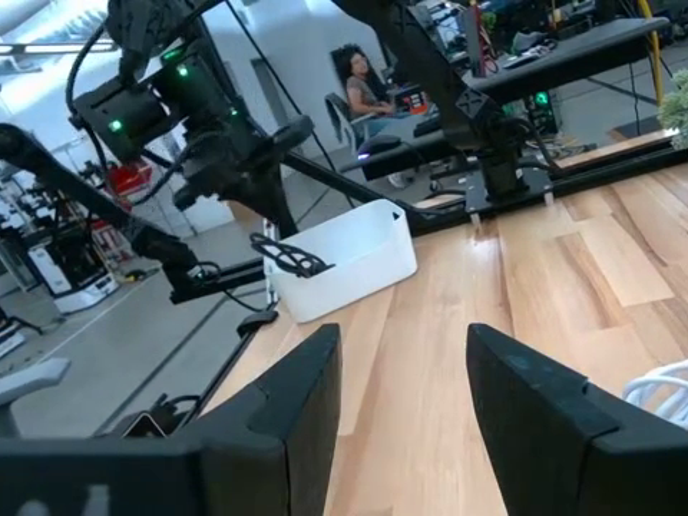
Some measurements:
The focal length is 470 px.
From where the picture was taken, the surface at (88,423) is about 2.53m away.
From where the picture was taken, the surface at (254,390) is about 0.07m away.
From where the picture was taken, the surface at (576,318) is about 0.40m away.
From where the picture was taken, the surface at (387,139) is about 1.24m away.
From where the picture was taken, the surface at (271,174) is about 0.54m away.
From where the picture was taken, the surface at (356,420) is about 0.40m away.
